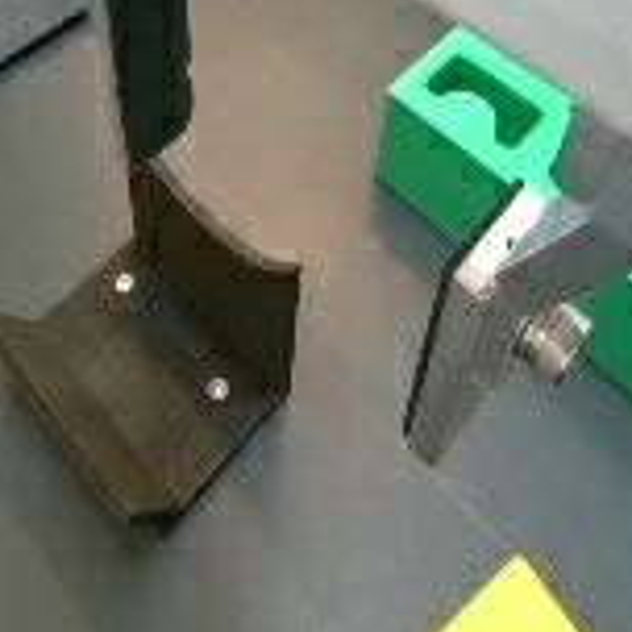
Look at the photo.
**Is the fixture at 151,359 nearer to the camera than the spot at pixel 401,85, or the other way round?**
The fixture at 151,359.

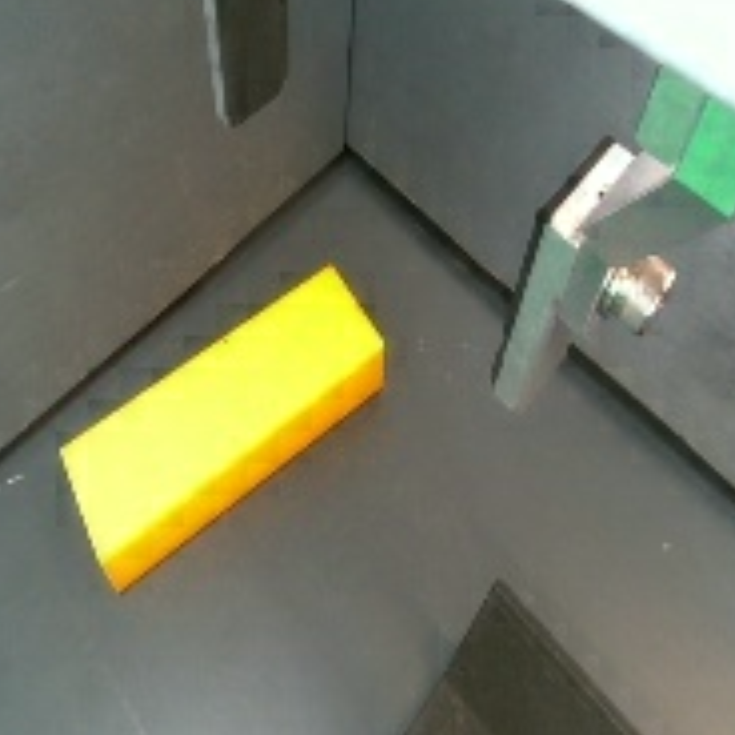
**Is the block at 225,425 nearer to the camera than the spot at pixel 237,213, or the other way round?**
The block at 225,425.

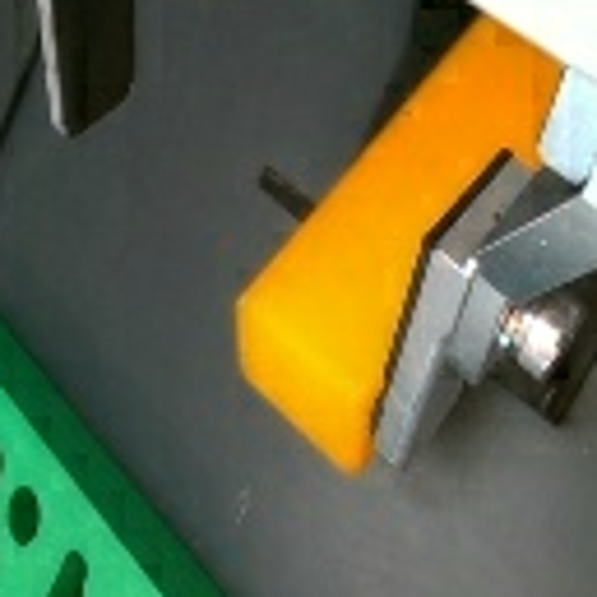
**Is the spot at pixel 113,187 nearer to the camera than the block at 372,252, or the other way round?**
The block at 372,252.

